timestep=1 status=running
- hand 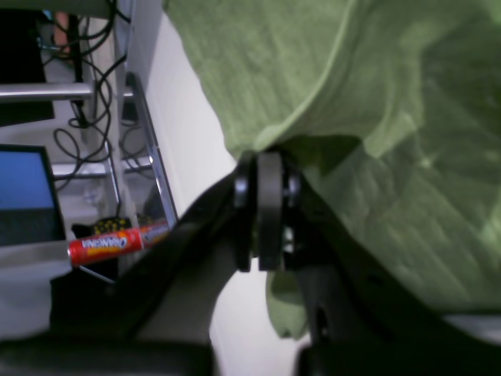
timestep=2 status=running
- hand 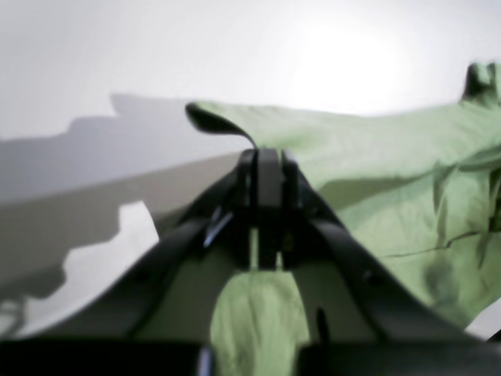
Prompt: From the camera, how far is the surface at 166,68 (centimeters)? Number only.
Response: 21.8

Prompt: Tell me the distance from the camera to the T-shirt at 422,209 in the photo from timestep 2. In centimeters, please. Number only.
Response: 32.2

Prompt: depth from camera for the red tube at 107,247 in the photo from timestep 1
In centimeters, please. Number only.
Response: 65.9

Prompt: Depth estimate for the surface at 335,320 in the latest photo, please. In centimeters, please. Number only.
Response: 6.8

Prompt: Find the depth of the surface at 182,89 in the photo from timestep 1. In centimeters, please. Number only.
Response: 34.5

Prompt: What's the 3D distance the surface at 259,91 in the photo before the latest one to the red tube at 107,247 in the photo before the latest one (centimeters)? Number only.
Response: 59.9

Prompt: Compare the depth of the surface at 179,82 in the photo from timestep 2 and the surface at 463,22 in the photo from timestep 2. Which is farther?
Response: surface at 463,22 in the photo from timestep 2

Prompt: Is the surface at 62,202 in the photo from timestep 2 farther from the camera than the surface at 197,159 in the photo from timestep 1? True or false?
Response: False.

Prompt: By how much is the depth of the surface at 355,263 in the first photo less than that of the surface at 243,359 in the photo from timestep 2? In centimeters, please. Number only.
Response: 15.4

